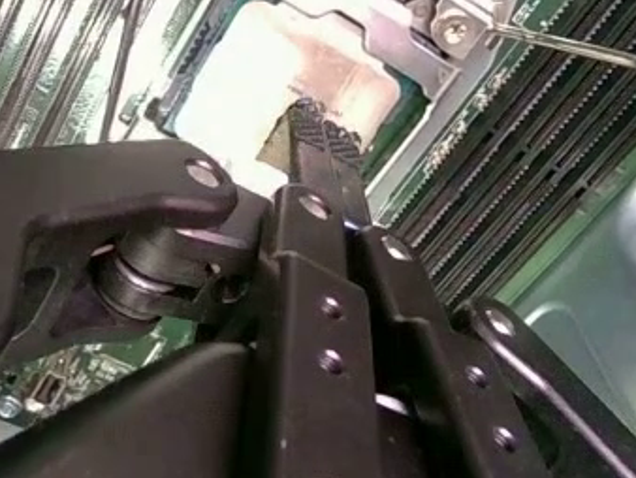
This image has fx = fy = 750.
camera proximity the spot at (294,396) vs the spot at (79,315)	spot at (294,396)
camera proximity the spot at (117,302) vs the spot at (480,17)	spot at (117,302)
real distance the spot at (79,315) to the spot at (38,288) (cm)	1
Euclidean distance the spot at (428,394) to the spot at (480,17) (cm)	10
the spot at (38,288) distance from lens (cm)	9
lens-to-spot at (15,256) distance (cm)	8
depth reading for the spot at (428,394) (cm)	9
